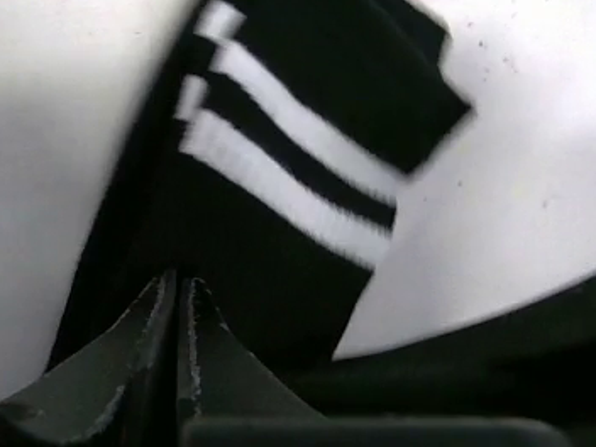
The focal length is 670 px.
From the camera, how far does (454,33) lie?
0.752 ft

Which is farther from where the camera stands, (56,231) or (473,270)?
(473,270)

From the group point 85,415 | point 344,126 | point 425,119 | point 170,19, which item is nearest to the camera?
point 85,415

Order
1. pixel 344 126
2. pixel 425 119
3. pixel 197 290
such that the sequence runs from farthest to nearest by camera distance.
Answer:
pixel 425 119
pixel 344 126
pixel 197 290

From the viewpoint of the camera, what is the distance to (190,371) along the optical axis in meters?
0.090

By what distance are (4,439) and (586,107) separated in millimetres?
302

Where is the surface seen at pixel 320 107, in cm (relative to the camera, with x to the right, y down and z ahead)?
(0.6, -3.2, 18.4)

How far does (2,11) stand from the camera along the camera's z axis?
0.126 metres

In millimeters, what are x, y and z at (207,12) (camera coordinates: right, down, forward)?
(-22, -51, 159)

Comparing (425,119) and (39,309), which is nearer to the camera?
(39,309)

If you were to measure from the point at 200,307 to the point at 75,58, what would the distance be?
0.062 metres

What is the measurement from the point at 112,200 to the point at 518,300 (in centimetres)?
18.5

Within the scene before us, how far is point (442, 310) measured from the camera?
240mm

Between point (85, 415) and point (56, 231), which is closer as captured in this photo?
point (85, 415)

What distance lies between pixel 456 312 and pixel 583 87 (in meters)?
0.118

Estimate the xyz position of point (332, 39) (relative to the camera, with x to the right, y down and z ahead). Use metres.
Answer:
(0.009, -0.050, 0.184)

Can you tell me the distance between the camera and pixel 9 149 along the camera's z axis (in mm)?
129

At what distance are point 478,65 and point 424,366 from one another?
0.134 metres

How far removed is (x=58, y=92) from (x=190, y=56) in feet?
0.113

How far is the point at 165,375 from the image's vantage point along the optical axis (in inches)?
3.77

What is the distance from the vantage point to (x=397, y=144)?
21.1 cm

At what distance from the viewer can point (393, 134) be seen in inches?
8.19

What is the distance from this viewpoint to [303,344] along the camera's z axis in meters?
0.188
